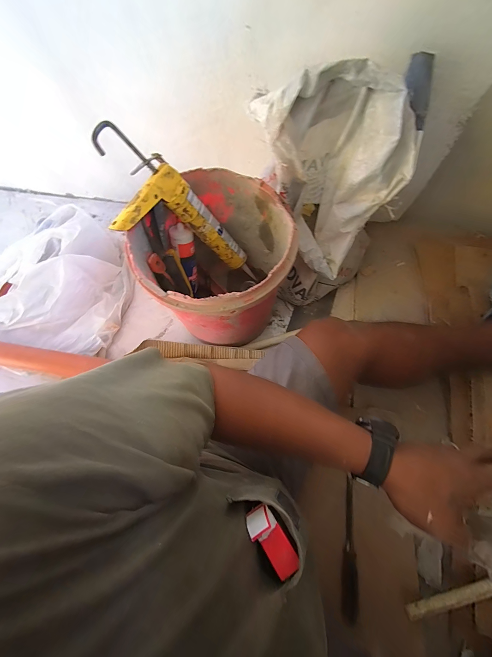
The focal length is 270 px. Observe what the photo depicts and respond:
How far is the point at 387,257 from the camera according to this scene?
2.430 ft

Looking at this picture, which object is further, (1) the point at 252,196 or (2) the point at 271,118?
(1) the point at 252,196

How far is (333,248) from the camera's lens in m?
0.572

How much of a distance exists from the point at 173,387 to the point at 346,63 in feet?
1.586

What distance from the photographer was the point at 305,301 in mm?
700

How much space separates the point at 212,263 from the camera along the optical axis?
74.7cm

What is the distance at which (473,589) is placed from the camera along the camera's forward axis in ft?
1.485

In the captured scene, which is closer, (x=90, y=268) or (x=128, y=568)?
(x=128, y=568)

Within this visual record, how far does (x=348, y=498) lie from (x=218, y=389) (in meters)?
0.458

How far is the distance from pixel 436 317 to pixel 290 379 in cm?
45.2

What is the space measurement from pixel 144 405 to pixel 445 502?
0.278 m

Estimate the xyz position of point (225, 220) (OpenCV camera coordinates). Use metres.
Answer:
(-0.046, -0.247, 0.611)

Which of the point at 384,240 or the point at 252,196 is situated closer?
the point at 252,196

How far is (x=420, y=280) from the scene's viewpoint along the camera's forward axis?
2.320 ft

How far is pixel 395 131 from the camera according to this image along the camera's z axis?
1.378 feet

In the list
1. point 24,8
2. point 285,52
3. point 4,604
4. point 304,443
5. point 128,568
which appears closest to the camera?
point 4,604

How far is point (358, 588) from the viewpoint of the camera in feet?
1.607

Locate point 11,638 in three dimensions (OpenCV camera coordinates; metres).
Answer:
(-0.083, 0.110, 0.095)

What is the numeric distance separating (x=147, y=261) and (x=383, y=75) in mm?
467

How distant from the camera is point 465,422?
1.844ft

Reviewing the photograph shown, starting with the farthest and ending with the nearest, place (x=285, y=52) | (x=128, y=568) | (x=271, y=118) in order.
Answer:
(x=285, y=52) → (x=271, y=118) → (x=128, y=568)

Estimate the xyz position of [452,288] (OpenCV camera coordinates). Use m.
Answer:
(0.524, -0.100, 0.681)

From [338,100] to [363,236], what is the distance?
328mm
